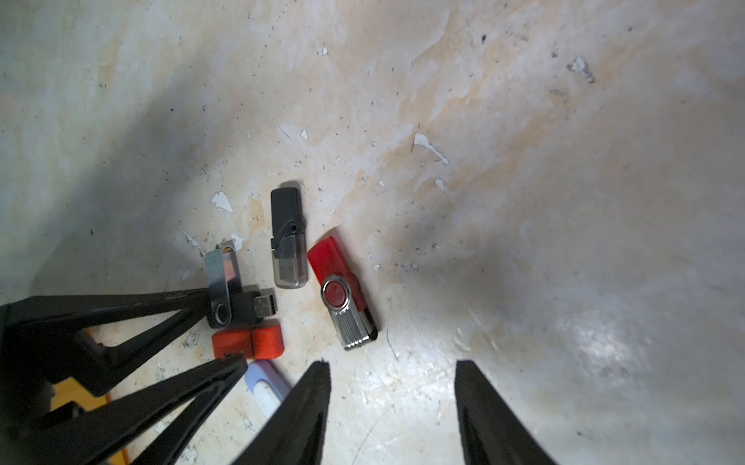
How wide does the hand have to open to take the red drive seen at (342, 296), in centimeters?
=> 2.1 centimeters
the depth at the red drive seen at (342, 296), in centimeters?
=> 13.3 centimeters
